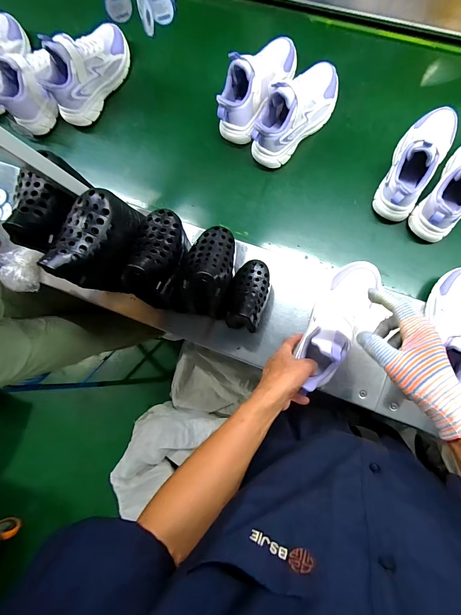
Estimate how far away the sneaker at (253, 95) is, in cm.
61.7
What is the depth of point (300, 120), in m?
0.559
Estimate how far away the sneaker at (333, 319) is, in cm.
49.3
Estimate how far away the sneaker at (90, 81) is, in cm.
66.3
